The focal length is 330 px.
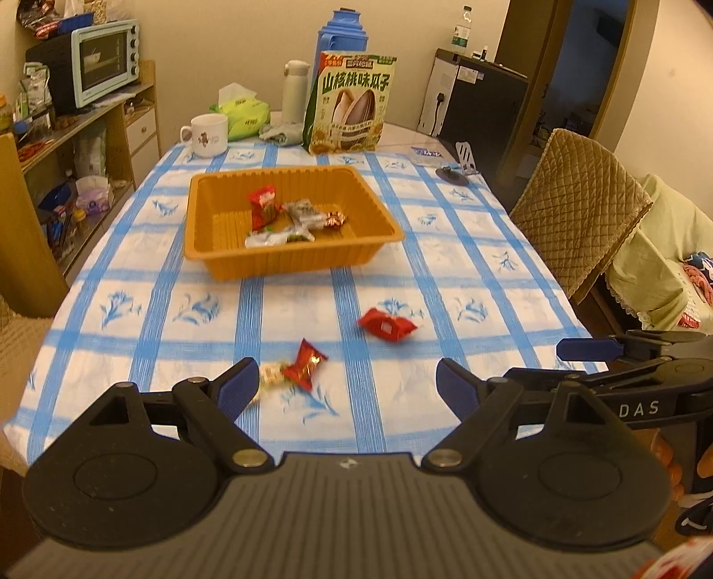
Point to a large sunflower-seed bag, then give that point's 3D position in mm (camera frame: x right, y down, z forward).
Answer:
[353, 109], at (12, -389, 682)

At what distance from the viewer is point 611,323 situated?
5.282 feet

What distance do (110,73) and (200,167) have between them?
2.880ft

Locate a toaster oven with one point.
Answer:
(96, 63)

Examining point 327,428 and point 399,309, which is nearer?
point 327,428

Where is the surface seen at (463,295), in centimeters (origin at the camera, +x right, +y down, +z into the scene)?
(16.7, 2.0, 46.1)

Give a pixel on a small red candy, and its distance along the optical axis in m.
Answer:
(304, 363), 0.325 m

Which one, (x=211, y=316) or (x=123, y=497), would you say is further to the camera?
(x=211, y=316)

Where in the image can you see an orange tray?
(210, 263)

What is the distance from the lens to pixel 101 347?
0.30m

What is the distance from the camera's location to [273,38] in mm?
1078

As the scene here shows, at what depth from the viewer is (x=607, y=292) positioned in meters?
1.70

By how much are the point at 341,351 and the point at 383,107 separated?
2.008 feet

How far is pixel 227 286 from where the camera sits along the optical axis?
0.40m

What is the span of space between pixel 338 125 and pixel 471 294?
0.48 m

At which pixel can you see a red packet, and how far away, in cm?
(387, 325), 37.2 cm

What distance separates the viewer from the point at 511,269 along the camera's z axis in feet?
1.75

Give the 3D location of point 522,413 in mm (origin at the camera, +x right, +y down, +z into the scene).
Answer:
(51, 39, 83)

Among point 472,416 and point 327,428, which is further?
point 327,428

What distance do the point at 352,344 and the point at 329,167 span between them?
12.52 inches

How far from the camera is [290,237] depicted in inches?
17.59

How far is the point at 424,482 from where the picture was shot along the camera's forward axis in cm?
5.3
